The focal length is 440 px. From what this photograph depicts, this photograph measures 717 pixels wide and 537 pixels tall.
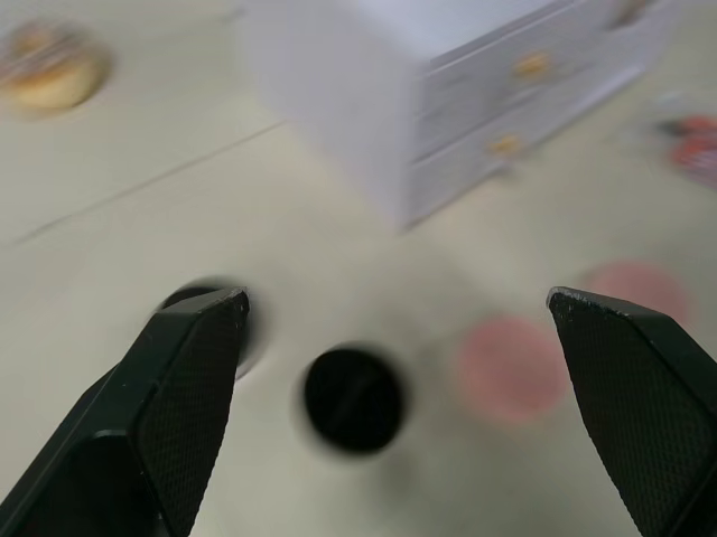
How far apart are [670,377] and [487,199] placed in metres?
0.248

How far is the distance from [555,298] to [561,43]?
19.9 cm

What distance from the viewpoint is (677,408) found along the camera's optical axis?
0.200ft

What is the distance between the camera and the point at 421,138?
0.735 ft

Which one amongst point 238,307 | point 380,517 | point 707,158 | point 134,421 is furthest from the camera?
point 707,158

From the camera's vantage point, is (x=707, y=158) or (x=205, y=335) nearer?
(x=205, y=335)

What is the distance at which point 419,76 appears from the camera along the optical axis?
19.5 cm

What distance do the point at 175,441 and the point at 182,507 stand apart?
1.1cm

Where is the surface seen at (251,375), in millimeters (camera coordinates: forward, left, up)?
(231, 55, -59)

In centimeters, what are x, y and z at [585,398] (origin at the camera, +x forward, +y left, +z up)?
(8.6, -4.5, -2.7)

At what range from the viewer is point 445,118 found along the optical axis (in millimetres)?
222

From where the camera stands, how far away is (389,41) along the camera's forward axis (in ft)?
0.664

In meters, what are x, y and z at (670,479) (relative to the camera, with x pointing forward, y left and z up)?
(0.062, -0.045, -0.031)

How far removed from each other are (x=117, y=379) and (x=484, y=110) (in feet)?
0.739

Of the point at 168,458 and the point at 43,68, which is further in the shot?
the point at 43,68

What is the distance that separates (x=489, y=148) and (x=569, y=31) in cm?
7.3

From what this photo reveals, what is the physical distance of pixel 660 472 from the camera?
0.210ft

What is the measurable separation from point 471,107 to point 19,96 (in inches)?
14.18

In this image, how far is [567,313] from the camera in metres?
0.092

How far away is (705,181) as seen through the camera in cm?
30.7

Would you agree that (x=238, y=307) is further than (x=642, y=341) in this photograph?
Yes

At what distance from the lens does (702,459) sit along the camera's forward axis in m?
0.057

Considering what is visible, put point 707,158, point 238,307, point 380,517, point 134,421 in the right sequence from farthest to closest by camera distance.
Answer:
point 707,158
point 380,517
point 238,307
point 134,421
